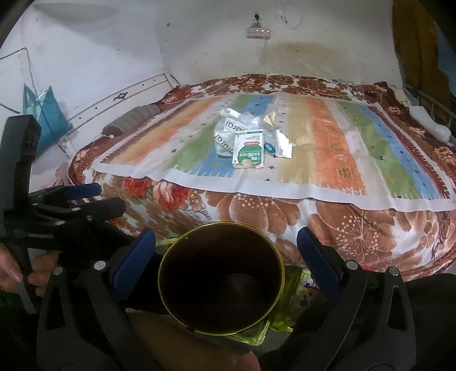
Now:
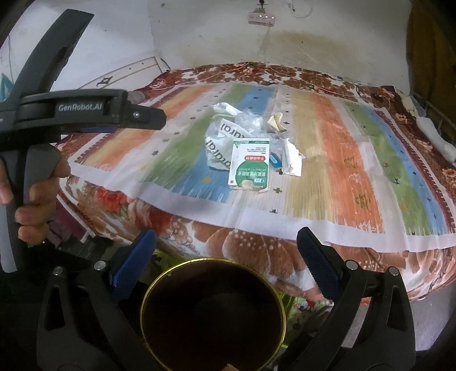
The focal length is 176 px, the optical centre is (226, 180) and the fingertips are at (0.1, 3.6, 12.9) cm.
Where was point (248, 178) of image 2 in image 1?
[247, 157]
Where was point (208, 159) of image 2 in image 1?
[217, 149]
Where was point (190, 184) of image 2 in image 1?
[203, 168]
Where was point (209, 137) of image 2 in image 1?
[217, 132]
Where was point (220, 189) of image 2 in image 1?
[227, 169]
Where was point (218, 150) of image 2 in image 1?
[224, 142]
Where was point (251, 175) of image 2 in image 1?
[249, 155]
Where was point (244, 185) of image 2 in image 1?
[244, 163]
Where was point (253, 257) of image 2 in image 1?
[253, 215]
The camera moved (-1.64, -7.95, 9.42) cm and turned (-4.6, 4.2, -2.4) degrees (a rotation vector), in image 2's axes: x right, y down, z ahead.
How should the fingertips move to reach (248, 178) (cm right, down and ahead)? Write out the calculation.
Same point in image 1: (247, 157)
Lens distortion: small
With the camera's turn undone = (247, 157) rotated by (4.6, -4.2, 2.4) degrees = (235, 143)
Shift in y = 143 - 178 = -35 px
Pixels from centre = 143 - 180 = -37 px
Depth = (focal length * move down - pixels from centre * move ahead) / shift = (176 * (-7.95) - (-37) * 9.42) / (-35) = (-1399.2 - (-348.54)) / (-35) = -1050.66 / (-35) = 30.0 cm
Right of the camera = (x - centre x) * depth / focal length = (248 - 226) * 30.0 / 176 = 3.8 cm
Down from the camera = (y - centre y) * depth / focal length = (178 - 180) * 30.0 / 176 = -0.3 cm
Offset = (right, down, depth) - fingertips = (3.8, -0.3, 30.0) - (0.1, 3.6, 12.9) = (3.7, -3.9, 17.1) cm
Would the fingertips close on that exact spot? no
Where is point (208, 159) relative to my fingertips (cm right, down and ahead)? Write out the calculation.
Same point in image 1: (217, 149)
Lens distortion: small
With the camera's turn undone = (217, 149) rotated by (4.6, -4.2, 2.4) degrees = (205, 133)
Shift in y = 133 - 159 = -26 px
Pixels from centre = 133 - 180 = -47 px
Depth = (focal length * move down - pixels from centre * move ahead) / shift = (176 * (-7.95) - (-47) * 9.42) / (-26) = (-1399.2 - (-442.74)) / (-26) = -956.46 / (-26) = 36.8 cm
Right of the camera ~ -3.7 cm
Down from the camera ~ -4.6 cm
Offset = (right, down, depth) - fingertips = (-3.7, -4.6, 36.8) - (0.1, 3.6, 12.9) = (-3.8, -8.2, 23.9) cm
Would the fingertips close on that exact spot? no
